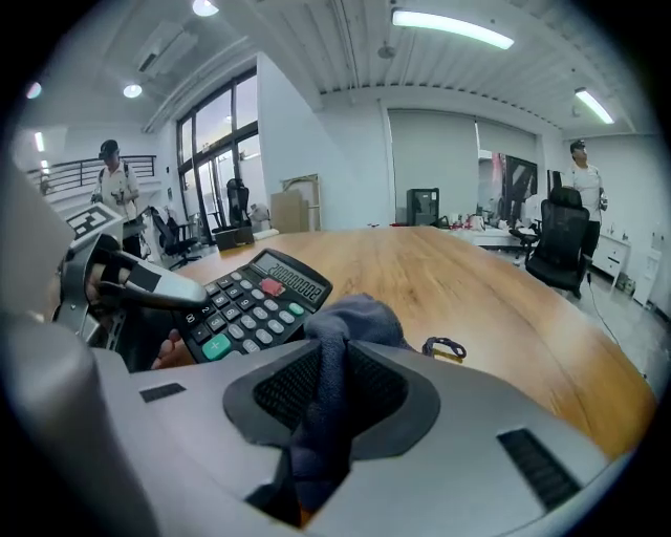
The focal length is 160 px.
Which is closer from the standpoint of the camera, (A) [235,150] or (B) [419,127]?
(B) [419,127]

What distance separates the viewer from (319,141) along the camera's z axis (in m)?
2.280

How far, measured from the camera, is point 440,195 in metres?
2.300

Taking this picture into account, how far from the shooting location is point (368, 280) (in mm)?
253

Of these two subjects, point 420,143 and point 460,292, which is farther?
point 420,143

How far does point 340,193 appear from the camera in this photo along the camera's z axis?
2544 mm

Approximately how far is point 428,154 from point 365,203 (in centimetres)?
139.8

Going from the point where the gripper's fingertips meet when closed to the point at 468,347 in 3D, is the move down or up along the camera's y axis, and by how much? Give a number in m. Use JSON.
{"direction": "down", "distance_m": 0.022}

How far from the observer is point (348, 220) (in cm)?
267.6

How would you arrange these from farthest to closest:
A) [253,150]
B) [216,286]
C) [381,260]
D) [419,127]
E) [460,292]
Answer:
[253,150] > [419,127] > [381,260] > [460,292] > [216,286]

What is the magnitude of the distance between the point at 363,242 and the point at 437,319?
362 millimetres

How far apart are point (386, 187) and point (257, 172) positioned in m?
2.624

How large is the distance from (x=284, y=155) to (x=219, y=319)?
318.8 centimetres

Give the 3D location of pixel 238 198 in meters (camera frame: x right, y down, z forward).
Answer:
(-1.432, -0.983, 2.027)

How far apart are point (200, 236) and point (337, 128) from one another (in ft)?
14.892

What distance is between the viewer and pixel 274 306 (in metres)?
0.155

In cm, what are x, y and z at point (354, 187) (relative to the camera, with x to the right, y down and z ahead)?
(32.4, -130.0, 247.0)

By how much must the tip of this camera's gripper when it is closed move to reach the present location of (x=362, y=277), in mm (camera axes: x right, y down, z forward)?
(53, -32, 160)

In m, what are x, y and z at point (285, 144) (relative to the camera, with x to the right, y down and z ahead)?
(-0.894, -2.177, 2.371)

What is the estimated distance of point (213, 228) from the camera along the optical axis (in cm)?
371.1

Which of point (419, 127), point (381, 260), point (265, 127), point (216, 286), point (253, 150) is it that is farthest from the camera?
point (253, 150)

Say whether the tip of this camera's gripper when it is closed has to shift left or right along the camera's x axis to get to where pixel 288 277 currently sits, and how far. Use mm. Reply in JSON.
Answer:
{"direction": "left", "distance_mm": 49}

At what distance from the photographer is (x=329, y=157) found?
236.4 cm

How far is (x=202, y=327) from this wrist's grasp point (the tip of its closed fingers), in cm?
11.3

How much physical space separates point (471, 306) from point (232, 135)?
4.689 metres

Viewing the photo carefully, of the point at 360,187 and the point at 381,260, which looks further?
the point at 360,187

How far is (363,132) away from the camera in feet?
6.967
